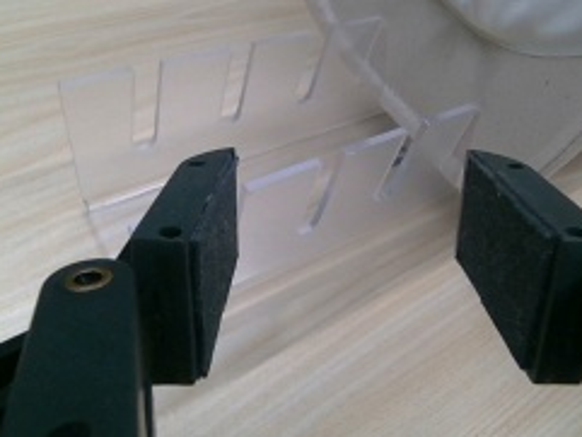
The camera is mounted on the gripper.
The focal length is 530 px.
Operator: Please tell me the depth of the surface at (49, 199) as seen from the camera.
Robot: Approx. 228 millimeters
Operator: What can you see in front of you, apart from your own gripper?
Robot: A clear plastic rack with slots and part of a pale, rounded object, on a light wood-grain surface.
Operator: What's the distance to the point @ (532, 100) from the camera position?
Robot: Approx. 182 millimeters
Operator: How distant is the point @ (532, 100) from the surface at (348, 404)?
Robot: Approx. 130 millimeters
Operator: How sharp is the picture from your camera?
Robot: Slightly soft and low-resolution
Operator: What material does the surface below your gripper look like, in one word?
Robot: Wood
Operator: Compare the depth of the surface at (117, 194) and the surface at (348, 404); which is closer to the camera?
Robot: The surface at (348, 404)
